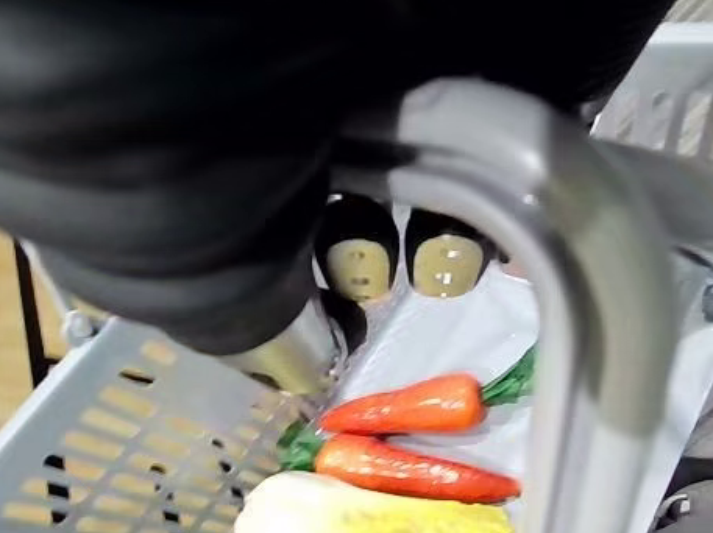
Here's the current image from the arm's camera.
> Where in the image do you see the grey basket, and how far from the camera (in meters)?
(70, 465), 0.244 m
> Guess how far point (208, 36) is from the lens. In meters, please. Tell me briefly.
Estimated at 0.045 m.
> which one is more distant point (545, 496) or point (95, 490)
Tell me briefly.
I think point (95, 490).
